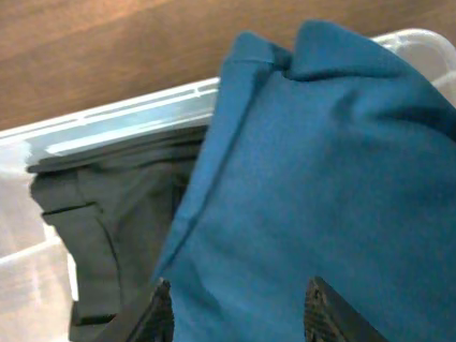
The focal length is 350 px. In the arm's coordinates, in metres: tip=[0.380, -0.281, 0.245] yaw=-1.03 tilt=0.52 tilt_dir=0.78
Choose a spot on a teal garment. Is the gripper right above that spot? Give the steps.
Teal garment: pixel (355, 189)
Spot straight below the gripper: (266, 236)
Gap right in the image ~ 0.049 m
Gap up in the image ~ 0.030 m
Image right, in the arm's axes = (cos(yaw), sin(yaw)) = (cos(-1.03), sin(-1.03)) = (0.515, -0.857)
Image up, in the arm's axes = (-sin(yaw), cos(yaw)) = (0.857, 0.515)
Move = gap right * image right + gap up * image up = 0.049 * (0.515, -0.857) + 0.030 * (0.857, 0.515) = (0.051, -0.027) m
New position = tip + move = (0.380, -0.281) + (0.051, -0.027) = (0.431, -0.308) m
Distance to move = sqrt(0.051**2 + (-0.027)**2) = 0.058 m
Lined up (within 0.02 m)? 0.058 >= 0.02, so no
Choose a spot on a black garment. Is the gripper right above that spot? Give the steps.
Black garment: pixel (107, 189)
Spot straight below the gripper: (266, 236)
Gap right in the image ~ -0.136 m
Gap up in the image ~ 0.028 m
Image right, in the arm's axes = (cos(yaw), sin(yaw)) = (cos(-1.03), sin(-1.03)) = (0.515, -0.857)
Image up, in the arm's axes = (-sin(yaw), cos(yaw)) = (0.857, 0.515)
Move = gap right * image right + gap up * image up = -0.136 * (0.515, -0.857) + 0.028 * (0.857, 0.515) = (-0.046, 0.131) m
New position = tip + move = (0.380, -0.281) + (-0.046, 0.131) = (0.334, -0.150) m
Distance to move = sqrt((-0.046)**2 + 0.131**2) = 0.139 m
Lined up (within 0.02 m)? 0.139 >= 0.02, so no
